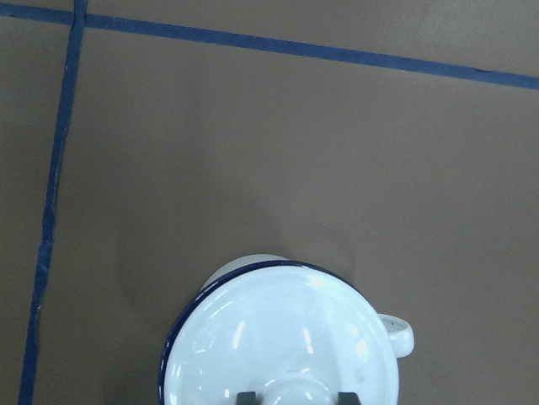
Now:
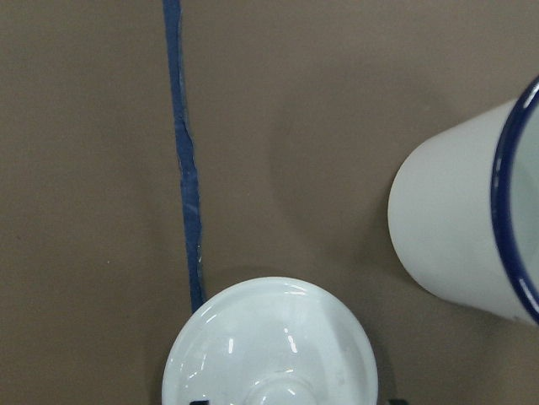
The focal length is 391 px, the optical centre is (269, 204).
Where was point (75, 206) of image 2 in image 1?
out of view
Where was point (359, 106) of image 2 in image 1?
[192, 217]
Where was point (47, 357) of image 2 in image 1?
out of view
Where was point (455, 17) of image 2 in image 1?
[292, 160]
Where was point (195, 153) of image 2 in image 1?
[55, 227]
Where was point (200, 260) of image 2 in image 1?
[39, 307]
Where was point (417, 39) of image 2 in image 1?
[255, 172]
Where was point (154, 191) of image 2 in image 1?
[18, 249]
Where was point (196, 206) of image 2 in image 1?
[47, 267]
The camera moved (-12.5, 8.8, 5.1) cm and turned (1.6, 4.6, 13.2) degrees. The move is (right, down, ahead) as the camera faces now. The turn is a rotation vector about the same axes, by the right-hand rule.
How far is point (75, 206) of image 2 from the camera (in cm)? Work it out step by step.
In image 1: out of view, so can't triangulate
Depth by eye ≈ 20.3 cm
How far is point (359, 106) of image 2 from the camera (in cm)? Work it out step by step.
In image 1: (192, 217)
Lens distortion: small
Corrected for the turn = (192, 217) rotated by (-1.6, -4.6, -13.2) degrees = (165, 249)
Disparity in x = 165 - 359 = -194 px
Pixels from centre = 165 - 269 = -104 px
Depth = (focal length * move right - pixels from centre * move ahead) / disparity = (391 * (-12.5) - (-104) * 5.1) / (-194) = (-4887.5 - (-530.4)) / (-194) = -4357.1 / (-194) = 22.5 cm
